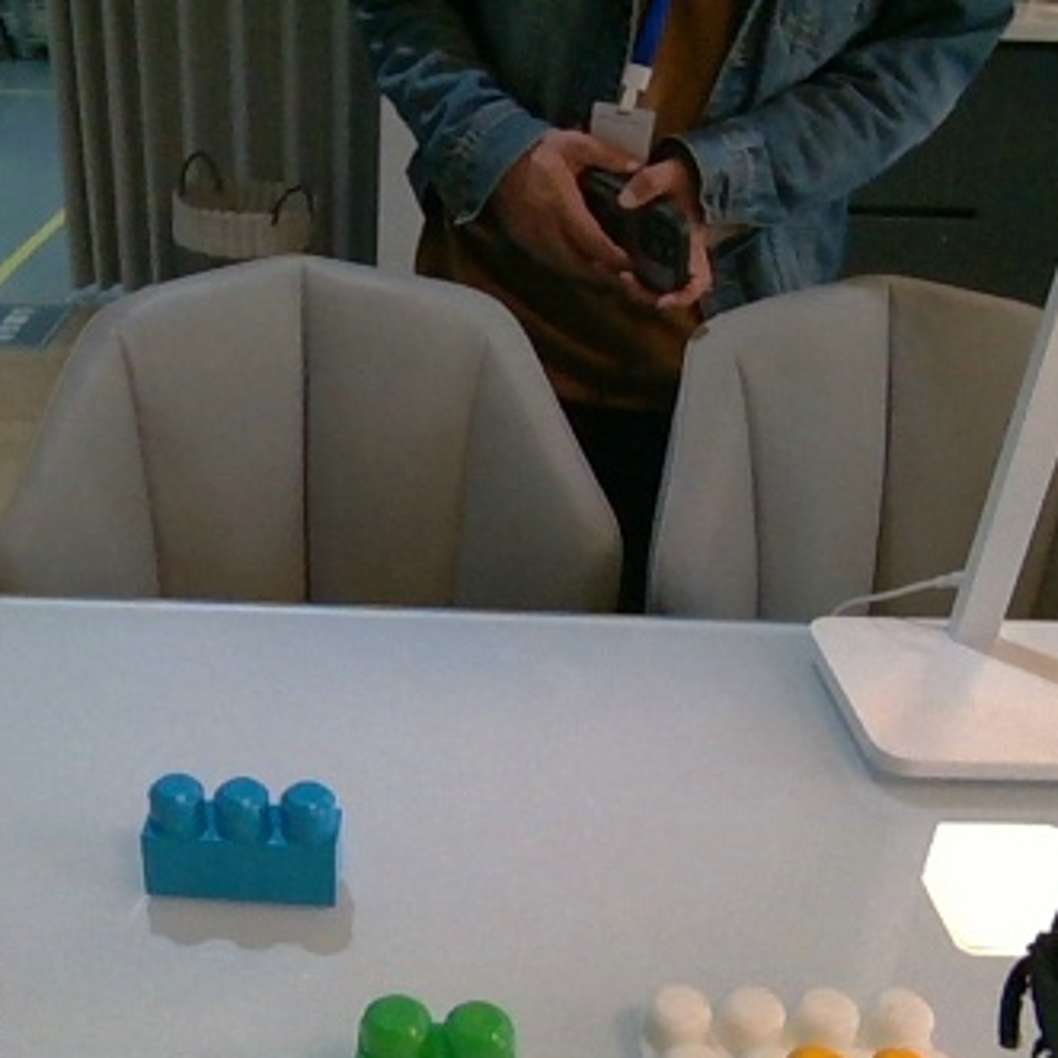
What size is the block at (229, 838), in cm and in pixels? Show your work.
True size ~ 9.5 cm
Edge pixels: (142, 834), (336, 845)
Apparent size = sqrt((336 - 142)**2 + (845 - 834)**2) = 194 px
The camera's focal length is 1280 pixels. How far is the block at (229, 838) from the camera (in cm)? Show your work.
Depth = focal length * true size / apparent size = 1280 * 9.5 / 194 = 62.7 cm
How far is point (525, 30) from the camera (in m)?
1.043
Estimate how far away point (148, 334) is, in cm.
96.1
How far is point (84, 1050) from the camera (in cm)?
55.4
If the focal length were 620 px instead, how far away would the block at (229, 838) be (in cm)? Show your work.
Depth = focal length * true size / apparent size = 620 * 9.5 / 194 = 30.4 cm
